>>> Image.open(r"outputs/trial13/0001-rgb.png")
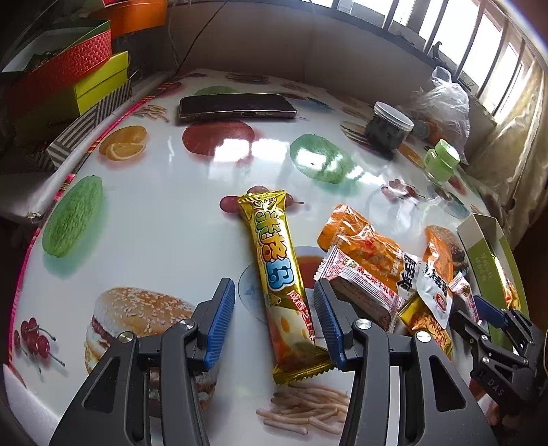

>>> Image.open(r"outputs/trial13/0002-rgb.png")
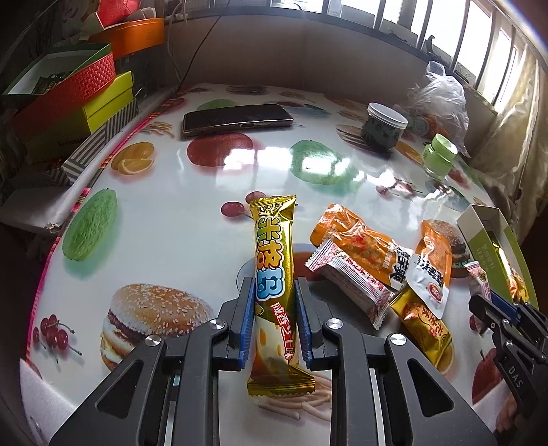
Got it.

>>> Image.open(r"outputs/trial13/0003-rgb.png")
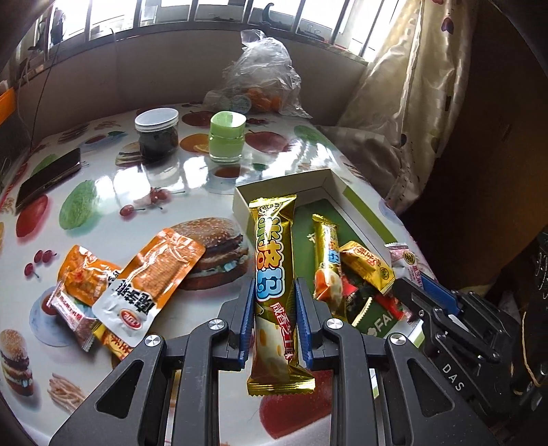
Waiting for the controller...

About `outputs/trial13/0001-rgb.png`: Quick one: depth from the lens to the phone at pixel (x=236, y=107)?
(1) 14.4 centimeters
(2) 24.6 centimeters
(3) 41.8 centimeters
(2) 24.6 centimeters
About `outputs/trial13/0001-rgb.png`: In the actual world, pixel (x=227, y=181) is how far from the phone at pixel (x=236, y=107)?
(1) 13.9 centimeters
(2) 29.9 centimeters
(1) 13.9 centimeters
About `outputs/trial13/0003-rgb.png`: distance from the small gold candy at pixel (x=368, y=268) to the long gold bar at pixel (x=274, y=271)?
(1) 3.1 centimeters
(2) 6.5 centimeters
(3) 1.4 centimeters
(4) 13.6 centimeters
(4) 13.6 centimeters
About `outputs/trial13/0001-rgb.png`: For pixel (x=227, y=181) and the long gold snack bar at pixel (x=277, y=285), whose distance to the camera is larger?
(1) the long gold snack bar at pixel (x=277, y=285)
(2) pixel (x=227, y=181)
(2) pixel (x=227, y=181)
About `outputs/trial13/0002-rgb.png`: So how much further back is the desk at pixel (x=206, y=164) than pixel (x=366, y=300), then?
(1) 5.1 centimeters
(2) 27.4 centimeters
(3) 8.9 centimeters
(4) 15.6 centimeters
(3) 8.9 centimeters
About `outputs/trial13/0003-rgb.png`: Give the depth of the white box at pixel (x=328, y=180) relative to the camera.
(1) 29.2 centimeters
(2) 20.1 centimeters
(1) 29.2 centimeters
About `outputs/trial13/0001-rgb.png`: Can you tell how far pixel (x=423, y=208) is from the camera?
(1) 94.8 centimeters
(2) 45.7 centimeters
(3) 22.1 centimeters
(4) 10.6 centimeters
(3) 22.1 centimeters
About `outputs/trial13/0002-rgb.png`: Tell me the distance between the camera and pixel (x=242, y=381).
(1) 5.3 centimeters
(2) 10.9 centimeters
(2) 10.9 centimeters
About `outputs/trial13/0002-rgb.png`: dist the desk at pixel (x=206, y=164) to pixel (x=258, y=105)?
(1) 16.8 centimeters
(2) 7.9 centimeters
(1) 16.8 centimeters
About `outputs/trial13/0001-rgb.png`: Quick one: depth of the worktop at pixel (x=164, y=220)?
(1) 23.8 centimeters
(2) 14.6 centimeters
(2) 14.6 centimeters
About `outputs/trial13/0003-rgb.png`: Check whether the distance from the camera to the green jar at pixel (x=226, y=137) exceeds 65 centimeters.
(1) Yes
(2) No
(2) No
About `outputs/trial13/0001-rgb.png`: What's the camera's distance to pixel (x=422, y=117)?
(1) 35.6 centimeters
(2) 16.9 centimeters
(1) 35.6 centimeters
